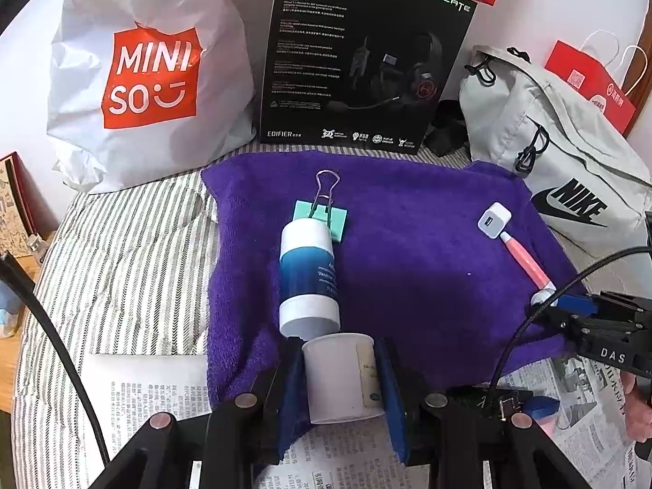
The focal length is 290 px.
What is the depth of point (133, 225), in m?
0.211
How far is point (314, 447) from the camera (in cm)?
14.5
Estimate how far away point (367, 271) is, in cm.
22.1
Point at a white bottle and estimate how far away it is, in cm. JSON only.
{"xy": [309, 279], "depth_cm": 16.6}
